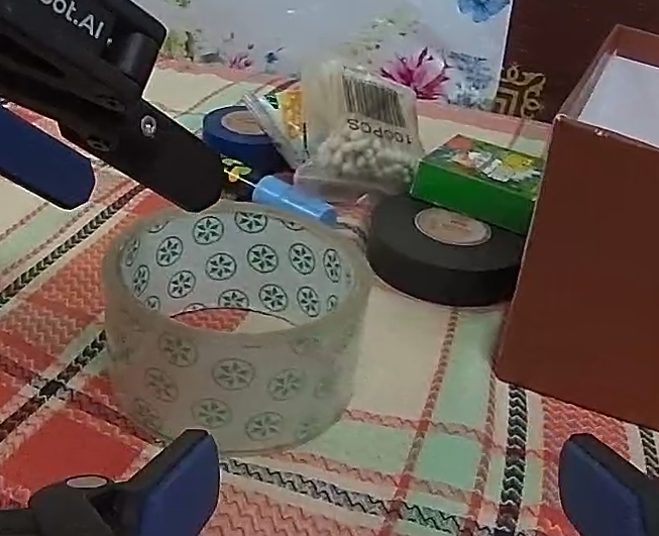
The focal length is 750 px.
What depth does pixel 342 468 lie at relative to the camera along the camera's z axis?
0.22 m

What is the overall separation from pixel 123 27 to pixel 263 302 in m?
0.14

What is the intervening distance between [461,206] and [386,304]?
0.07 metres

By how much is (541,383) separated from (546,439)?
2.6 cm

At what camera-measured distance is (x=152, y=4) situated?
58.1 cm

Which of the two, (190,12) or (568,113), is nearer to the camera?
(568,113)

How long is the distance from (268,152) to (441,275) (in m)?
0.13

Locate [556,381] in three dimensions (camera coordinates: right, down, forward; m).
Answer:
(0.082, 0.041, 0.260)

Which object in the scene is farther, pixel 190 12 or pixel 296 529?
pixel 190 12

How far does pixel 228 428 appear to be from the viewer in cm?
22.1

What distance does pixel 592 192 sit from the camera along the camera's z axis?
0.715 ft

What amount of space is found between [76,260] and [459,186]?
17.6 cm

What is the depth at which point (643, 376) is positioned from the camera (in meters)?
0.24

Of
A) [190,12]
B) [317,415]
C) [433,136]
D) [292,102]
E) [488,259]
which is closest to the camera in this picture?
[317,415]

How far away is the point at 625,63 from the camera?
349 millimetres

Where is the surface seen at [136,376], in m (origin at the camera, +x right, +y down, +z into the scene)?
(-0.059, 0.033, 0.221)

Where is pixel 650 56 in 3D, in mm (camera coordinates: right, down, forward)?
(160, -108, 342)

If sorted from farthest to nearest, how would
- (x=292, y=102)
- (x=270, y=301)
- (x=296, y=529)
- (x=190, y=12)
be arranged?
(x=190, y=12) → (x=292, y=102) → (x=270, y=301) → (x=296, y=529)

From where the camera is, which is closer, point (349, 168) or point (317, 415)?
point (317, 415)

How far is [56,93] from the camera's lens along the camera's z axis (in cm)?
15.0

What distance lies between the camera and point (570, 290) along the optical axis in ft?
0.78

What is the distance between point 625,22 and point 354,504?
41.9cm

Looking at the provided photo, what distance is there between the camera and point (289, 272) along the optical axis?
0.26m
